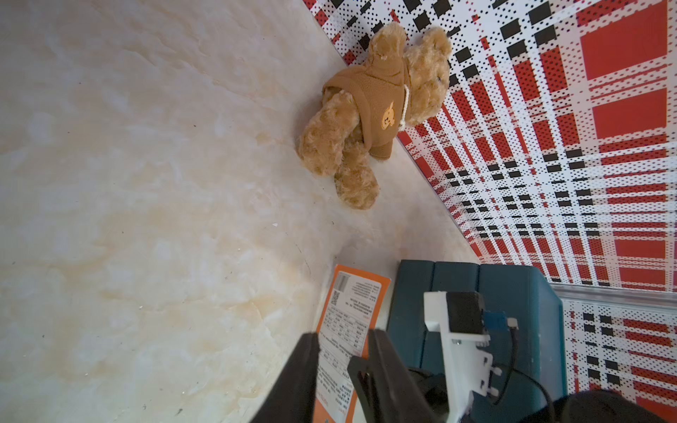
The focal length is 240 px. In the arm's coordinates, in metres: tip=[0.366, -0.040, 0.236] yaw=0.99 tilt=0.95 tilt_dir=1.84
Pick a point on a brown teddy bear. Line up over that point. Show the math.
Brown teddy bear: at (384, 94)
Going straight down, the gripper lands at: (200, 289)
Error right in the image ~ 0.188 m
Error up in the image ~ 0.249 m
Image right, in the arm's axes = (cos(yaw), sin(yaw)) = (cos(0.99), sin(0.99)) = (0.549, 0.836)
Image up, in the arm's axes = (-sin(yaw), cos(yaw)) = (-0.836, 0.549)
Move = error right * image right + error up * image up = 0.188 * (0.549, 0.836) + 0.249 * (-0.836, 0.549) = (-0.105, 0.294) m
New position = tip + move = (0.366, -0.040) + (-0.105, 0.294) = (0.261, 0.254) m
Distance to move = sqrt((-0.105)**2 + 0.294**2) = 0.312 m
Lined up to begin with (within 0.02 m)? 0.312 >= 0.02, so no
